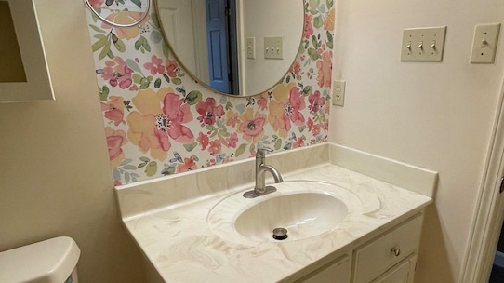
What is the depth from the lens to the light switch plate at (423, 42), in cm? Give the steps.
Edge pixels: (401, 44), (444, 44)
Actual size across the view ≈ 14.3 cm
Apparent size = 444 − 401 = 43 px
Focal length ≈ 320 px
Depth = focal length × actual size ÷ apparent size = 320 × 14.3 ÷ 43 = 106.4 cm
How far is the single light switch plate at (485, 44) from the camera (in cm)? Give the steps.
Edge pixels: (488, 24), (481, 64)
Actual size across the view ≈ 11.9 cm
Apparent size = √((488 − 481)² + (64 − 24)²) = 41 px
Depth = focal length × actual size ÷ apparent size = 320 × 11.9 ÷ 41 = 92.9 cm
